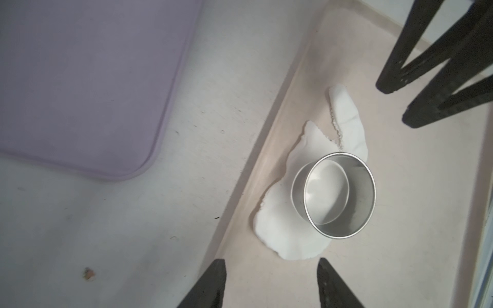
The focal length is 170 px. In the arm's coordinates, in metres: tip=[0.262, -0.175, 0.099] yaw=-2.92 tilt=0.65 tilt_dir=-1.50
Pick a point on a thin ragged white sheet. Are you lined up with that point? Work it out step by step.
Thin ragged white sheet: pixel (278, 229)
Going straight down, the gripper lands at: (243, 225)
Offset right in the picture ≈ 0.036 m
Offset up in the picture ≈ -0.004 m
Picture right, in the arm's axes = (cos(yaw), sin(yaw)) = (cos(-2.92), sin(-2.92)) = (-0.976, -0.220)
Picture up, in the arm's axes = (-sin(yaw), cos(yaw)) = (0.220, -0.976)
Move = offset right * picture right + offset up * picture up = 0.036 * (-0.976, -0.220) + (-0.004) * (0.220, -0.976) = (-0.036, -0.004) m
New position = tip + move = (0.262, -0.175) + (-0.036, -0.004) = (0.226, -0.179) m
Length of the move = sqrt((-0.036)^2 + (-0.004)^2) = 0.036 m
Lined up (within 0.02 m)? 0.036 >= 0.02, so no
